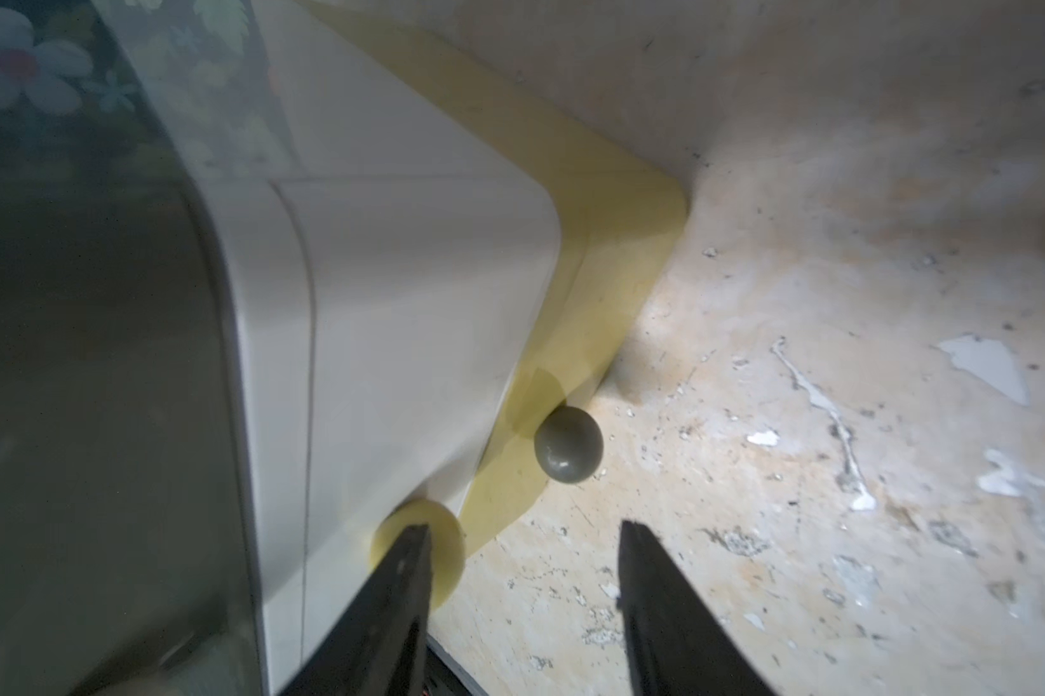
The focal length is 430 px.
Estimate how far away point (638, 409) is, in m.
0.192
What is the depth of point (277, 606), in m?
0.115
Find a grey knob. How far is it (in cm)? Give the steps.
Position in the image: (566, 435)
Edge pixels: (544, 471), (594, 420)
Size in pixels = √((594 - 544)² + (471 - 420)²) = 71 px
Real size ≈ 2.7 cm
Distance = focal length · real size / size in pixels = 430 · 2.7 / 71 = 16.4 cm
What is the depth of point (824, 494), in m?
0.145
